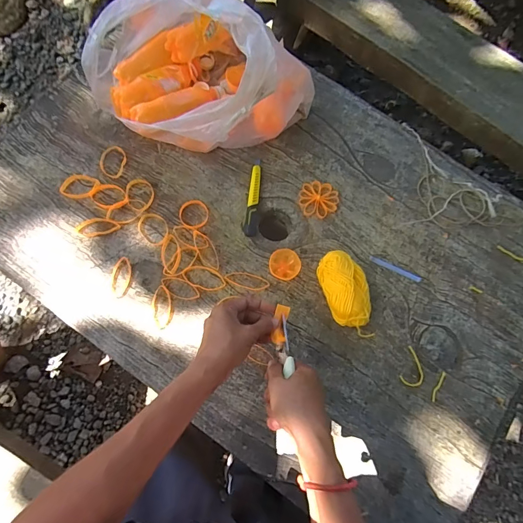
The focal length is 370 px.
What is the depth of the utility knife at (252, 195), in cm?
60.7
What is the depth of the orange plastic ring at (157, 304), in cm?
55.9
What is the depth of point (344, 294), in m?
0.522
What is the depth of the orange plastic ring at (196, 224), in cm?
59.5
